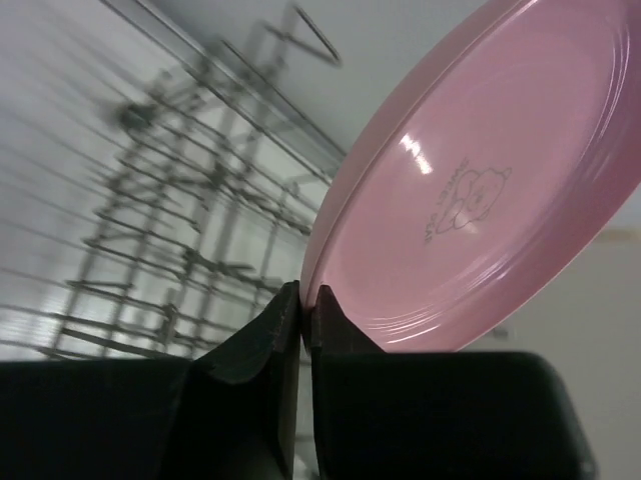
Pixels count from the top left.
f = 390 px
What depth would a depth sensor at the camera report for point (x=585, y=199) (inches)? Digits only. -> 8.3
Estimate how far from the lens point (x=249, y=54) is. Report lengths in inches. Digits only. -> 21.3
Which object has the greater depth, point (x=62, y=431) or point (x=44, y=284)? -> point (x=44, y=284)
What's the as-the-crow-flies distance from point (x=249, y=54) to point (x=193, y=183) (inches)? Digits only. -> 8.3
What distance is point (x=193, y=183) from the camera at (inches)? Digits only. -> 18.3
